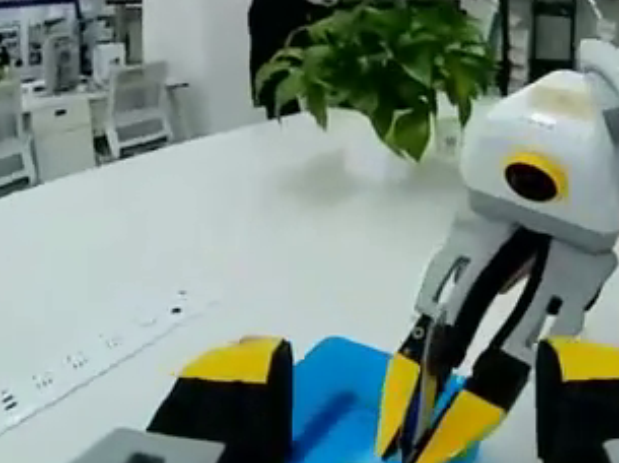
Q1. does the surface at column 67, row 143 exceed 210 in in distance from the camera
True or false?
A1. False.

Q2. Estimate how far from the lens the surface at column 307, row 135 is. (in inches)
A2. The surface at column 307, row 135 sits about 43.1 in away.

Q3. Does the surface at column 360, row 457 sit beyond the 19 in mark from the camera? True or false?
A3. False.

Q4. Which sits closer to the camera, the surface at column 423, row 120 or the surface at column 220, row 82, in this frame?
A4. Looks like the surface at column 423, row 120.

